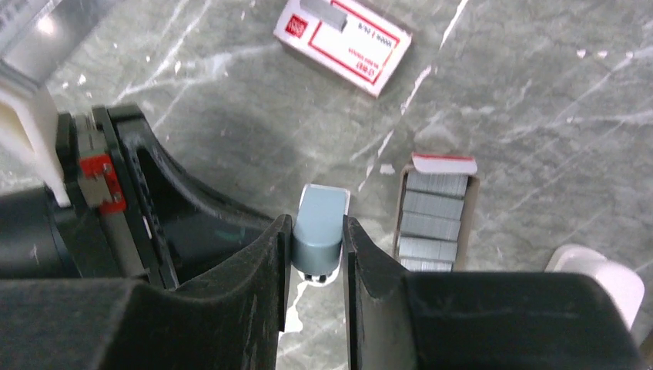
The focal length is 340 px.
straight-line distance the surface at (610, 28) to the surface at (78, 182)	25.1cm.
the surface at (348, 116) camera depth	20.1cm.
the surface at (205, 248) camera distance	15.8cm.
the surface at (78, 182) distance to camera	9.9cm.
